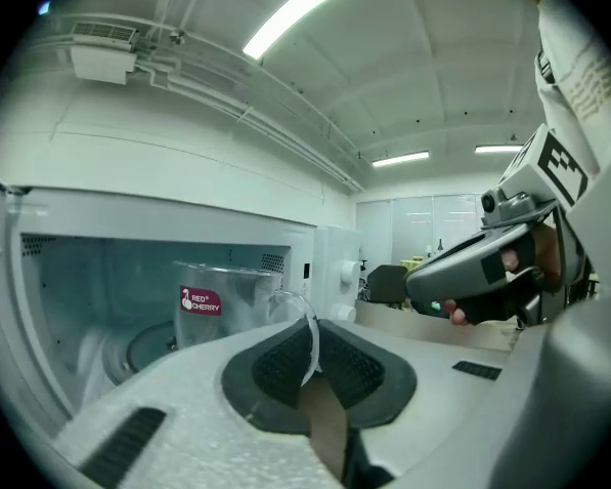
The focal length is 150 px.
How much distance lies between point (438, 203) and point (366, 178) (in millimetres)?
2176

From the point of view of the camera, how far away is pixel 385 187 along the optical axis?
3.947m

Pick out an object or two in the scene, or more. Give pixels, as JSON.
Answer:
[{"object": "cup", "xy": [222, 300]}]

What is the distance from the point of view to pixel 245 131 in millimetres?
2178

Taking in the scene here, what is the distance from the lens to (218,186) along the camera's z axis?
6.487 ft

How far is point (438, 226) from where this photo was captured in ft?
9.781

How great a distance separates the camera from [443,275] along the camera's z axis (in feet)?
0.293

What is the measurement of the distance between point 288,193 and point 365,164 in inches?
112.81

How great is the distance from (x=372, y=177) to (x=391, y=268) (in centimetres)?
382.0

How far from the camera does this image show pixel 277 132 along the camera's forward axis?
6.969 feet

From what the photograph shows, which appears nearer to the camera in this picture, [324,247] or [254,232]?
[254,232]

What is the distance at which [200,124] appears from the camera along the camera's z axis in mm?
1653

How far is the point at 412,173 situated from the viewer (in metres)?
3.406

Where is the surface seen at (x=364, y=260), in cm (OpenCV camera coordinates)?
(170.1, 47.4, 423.2)

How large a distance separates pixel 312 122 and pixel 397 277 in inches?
123.59

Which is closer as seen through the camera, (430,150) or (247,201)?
(247,201)

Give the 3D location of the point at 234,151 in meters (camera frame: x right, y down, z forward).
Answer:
(-1.118, -1.458, 2.098)

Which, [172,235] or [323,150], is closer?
[172,235]
